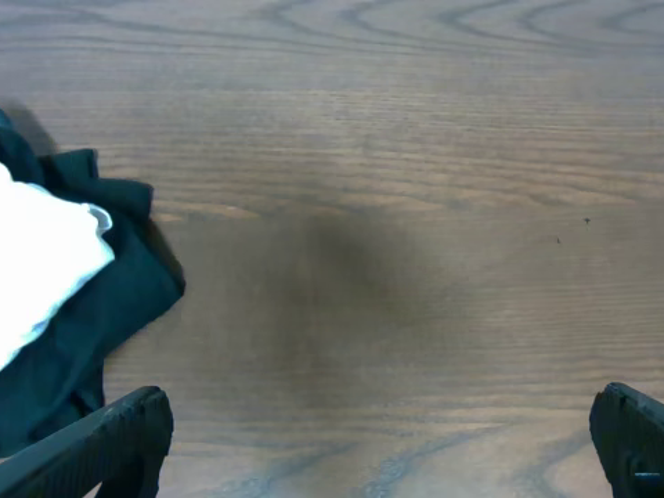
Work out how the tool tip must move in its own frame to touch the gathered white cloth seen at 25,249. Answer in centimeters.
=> left: 20.5, then down: 4.0, then forward: 15.7
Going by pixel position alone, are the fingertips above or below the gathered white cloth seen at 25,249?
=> Below.
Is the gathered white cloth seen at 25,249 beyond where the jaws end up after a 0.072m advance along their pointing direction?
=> Yes.
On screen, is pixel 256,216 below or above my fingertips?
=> Above.
